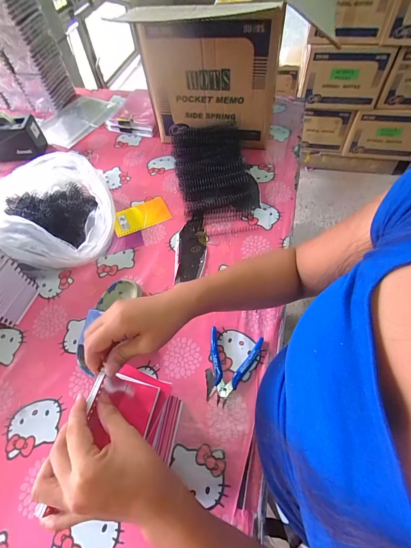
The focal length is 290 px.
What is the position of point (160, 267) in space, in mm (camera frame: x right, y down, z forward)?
(-91, -14, 587)

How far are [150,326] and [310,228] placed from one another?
63.11 inches

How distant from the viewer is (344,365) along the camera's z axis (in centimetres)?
20.7

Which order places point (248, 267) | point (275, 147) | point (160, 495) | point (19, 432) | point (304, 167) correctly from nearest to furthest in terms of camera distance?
point (160, 495)
point (248, 267)
point (19, 432)
point (275, 147)
point (304, 167)

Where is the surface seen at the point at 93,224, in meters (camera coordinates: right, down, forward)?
(-0.242, -0.108, 0.620)

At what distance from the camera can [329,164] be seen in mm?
1961

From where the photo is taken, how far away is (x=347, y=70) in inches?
58.49

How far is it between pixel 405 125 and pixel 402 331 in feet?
6.444

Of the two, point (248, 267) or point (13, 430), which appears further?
point (13, 430)

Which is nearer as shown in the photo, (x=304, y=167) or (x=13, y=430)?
(x=13, y=430)

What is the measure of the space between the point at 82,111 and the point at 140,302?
39.31 inches

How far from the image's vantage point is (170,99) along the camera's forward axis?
70.6cm

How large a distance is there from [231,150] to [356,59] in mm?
1268

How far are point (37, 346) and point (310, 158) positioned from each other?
6.511 ft

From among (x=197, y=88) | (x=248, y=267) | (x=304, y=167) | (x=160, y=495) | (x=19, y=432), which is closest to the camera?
(x=160, y=495)

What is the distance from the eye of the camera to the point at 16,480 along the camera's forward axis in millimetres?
405

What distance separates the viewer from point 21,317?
21.45 inches

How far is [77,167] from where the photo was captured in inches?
26.29

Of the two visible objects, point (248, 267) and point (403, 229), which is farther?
point (248, 267)

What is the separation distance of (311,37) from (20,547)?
6.513 feet

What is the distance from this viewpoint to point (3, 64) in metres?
0.863

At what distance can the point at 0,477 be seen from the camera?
40.8 centimetres

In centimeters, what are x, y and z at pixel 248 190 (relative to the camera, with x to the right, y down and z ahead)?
(9.9, -19.5, 66.6)
